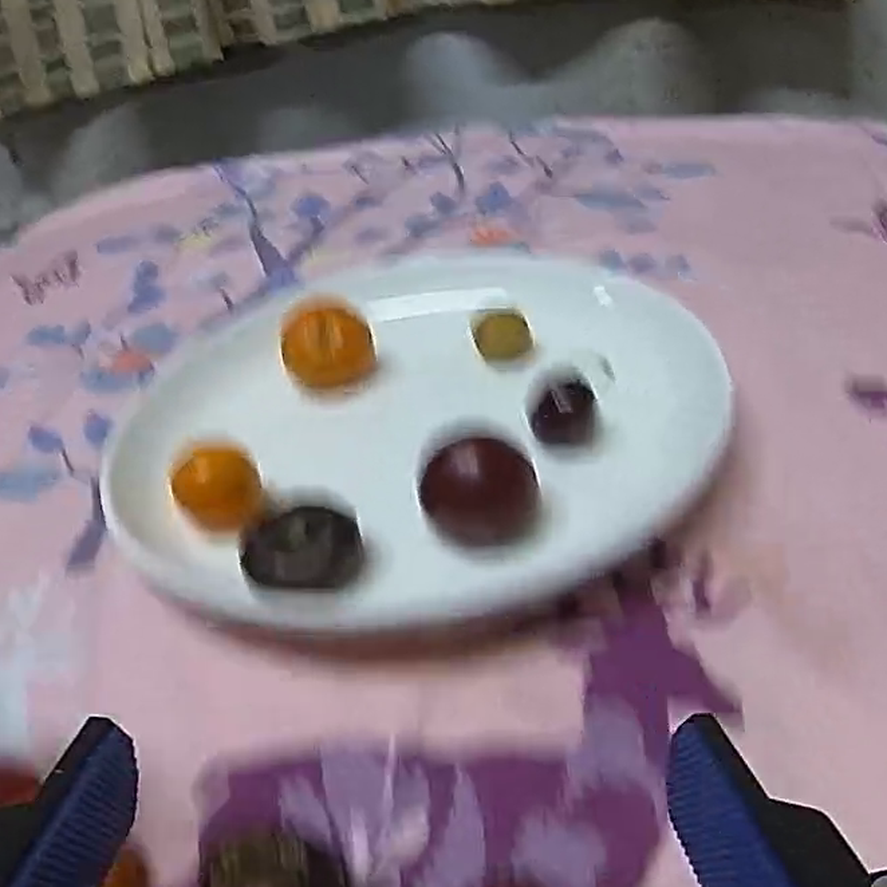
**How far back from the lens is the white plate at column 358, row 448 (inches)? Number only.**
13.9

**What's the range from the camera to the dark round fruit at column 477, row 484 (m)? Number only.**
0.269

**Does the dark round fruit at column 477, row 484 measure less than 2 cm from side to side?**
nope

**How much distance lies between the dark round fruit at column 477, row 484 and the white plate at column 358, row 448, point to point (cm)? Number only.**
9.7

